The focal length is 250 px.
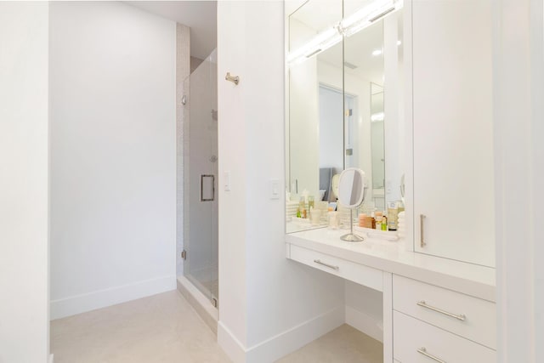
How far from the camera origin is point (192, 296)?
2250mm

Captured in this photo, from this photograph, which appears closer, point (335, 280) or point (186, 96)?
point (335, 280)

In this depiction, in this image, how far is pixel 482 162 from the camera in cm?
101

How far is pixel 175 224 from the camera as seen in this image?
269 centimetres

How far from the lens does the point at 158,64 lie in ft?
8.57

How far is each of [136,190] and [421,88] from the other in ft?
8.21

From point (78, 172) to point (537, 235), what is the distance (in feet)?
9.21

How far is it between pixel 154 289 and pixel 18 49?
7.18ft

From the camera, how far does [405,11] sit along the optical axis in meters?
1.24

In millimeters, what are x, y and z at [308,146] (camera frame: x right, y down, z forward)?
(293, -283, 2002)

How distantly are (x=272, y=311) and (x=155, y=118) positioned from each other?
7.13 ft

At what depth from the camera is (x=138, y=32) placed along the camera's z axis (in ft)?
8.25

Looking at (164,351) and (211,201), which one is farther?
(211,201)

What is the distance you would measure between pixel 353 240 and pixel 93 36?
112 inches

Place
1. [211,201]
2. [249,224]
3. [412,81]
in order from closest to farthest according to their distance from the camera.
[412,81] → [249,224] → [211,201]

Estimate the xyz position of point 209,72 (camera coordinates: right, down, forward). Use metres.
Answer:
(-0.57, -0.99, 2.24)

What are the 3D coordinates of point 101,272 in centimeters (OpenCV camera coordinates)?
(-158, 84, 228)

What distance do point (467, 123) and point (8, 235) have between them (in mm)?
2125

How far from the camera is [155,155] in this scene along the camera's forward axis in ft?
8.45

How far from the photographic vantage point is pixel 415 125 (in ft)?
4.00

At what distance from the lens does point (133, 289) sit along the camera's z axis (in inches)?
94.8

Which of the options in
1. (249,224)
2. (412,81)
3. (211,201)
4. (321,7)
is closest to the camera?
(412,81)
